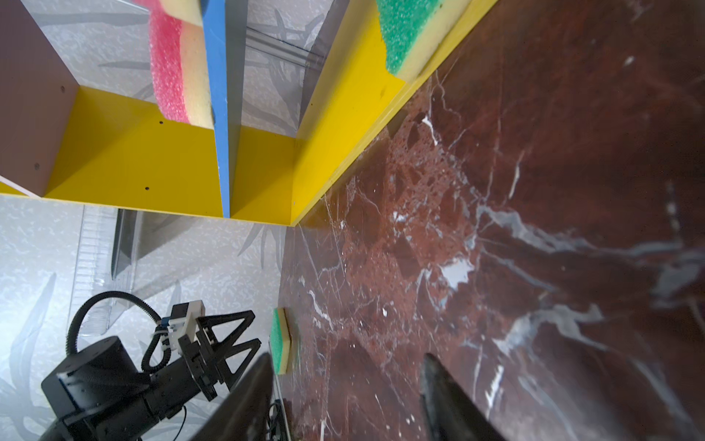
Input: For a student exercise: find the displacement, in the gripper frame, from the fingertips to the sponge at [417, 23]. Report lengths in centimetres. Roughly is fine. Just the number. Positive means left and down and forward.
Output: [-5, -12, 12]
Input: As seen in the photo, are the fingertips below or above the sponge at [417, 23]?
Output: below
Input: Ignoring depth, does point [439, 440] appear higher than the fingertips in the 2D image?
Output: no
